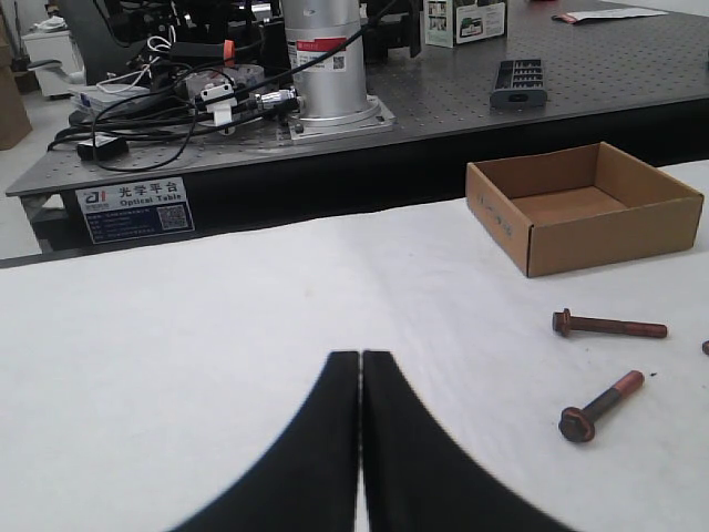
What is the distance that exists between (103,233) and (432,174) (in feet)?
1.278

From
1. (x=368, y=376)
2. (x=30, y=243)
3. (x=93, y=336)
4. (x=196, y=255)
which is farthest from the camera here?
(x=30, y=243)

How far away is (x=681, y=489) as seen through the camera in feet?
0.912

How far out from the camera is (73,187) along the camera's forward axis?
0.607m

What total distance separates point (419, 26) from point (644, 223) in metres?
0.686

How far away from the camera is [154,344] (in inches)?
16.74

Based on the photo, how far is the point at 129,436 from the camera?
1.131 feet

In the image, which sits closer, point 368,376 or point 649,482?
point 368,376

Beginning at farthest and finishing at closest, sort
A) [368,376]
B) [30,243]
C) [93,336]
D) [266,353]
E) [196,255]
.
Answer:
[30,243], [196,255], [93,336], [266,353], [368,376]

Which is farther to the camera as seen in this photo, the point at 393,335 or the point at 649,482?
the point at 393,335

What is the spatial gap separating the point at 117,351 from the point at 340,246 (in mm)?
217

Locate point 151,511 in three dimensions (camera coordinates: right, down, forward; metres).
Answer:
(-0.109, 0.144, 0.296)

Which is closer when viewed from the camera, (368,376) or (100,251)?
(368,376)

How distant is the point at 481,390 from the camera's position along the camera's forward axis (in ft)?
1.149

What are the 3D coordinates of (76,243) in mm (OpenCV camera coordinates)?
(-321, 1, 636)

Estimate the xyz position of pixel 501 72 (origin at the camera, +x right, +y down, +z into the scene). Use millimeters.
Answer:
(205, -239, 773)

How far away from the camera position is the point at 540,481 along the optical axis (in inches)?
11.42

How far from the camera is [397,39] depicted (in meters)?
0.996

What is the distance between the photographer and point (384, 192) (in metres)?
0.656

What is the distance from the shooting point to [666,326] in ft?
1.233

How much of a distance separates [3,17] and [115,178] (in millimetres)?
3749

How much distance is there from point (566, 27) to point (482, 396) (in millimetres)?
1027

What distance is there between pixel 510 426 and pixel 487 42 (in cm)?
92.2
